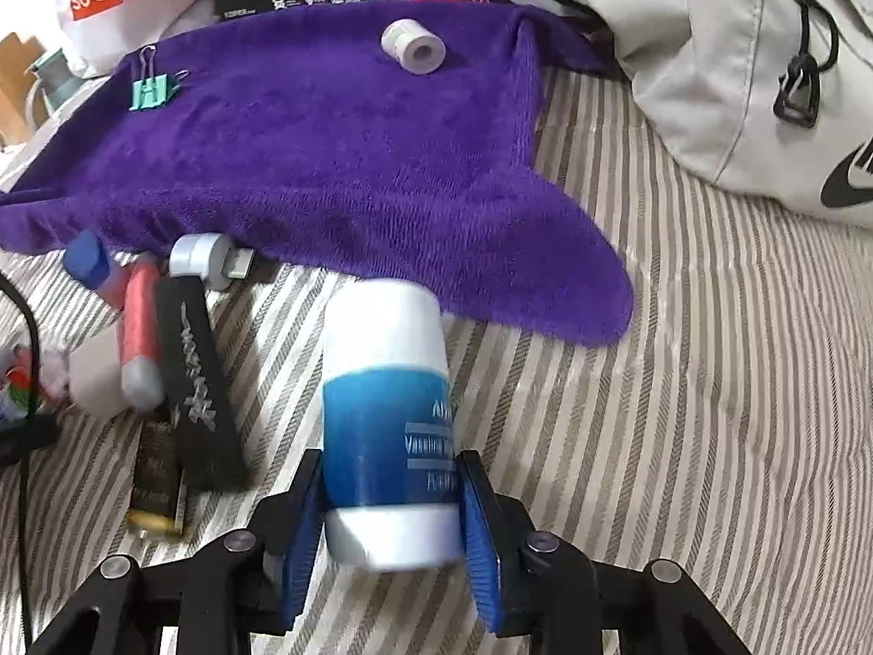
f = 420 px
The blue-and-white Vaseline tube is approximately 3.2 cm in width.
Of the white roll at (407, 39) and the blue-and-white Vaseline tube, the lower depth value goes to the blue-and-white Vaseline tube.
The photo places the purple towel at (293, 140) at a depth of 19.5 cm.
